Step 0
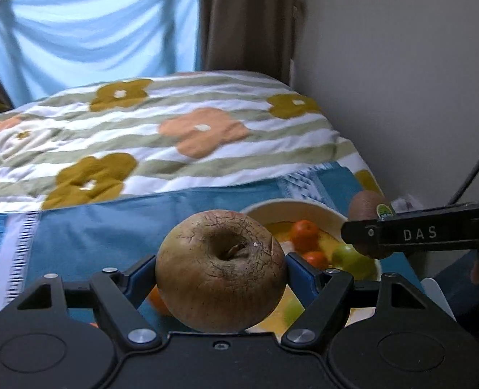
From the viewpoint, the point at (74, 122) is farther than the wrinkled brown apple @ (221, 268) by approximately 31.5 inches.
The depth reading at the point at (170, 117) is 37.1 inches.
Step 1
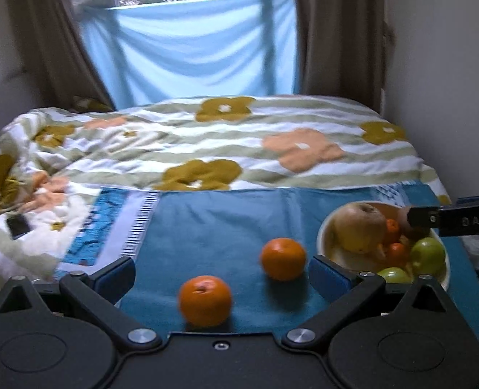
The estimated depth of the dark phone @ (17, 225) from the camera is 27.8 inches.
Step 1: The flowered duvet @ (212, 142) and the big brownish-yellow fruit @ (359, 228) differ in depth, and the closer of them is the big brownish-yellow fruit.
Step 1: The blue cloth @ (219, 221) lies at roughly 17.1 inches from the camera.
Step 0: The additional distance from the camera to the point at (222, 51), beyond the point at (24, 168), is 25.5 inches.
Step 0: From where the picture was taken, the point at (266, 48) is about 54.8 inches away.
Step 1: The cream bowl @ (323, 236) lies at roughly 13.9 inches from the camera.
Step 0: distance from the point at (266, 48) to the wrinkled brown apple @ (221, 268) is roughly 61.5 inches
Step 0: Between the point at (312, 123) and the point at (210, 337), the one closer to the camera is the point at (210, 337).
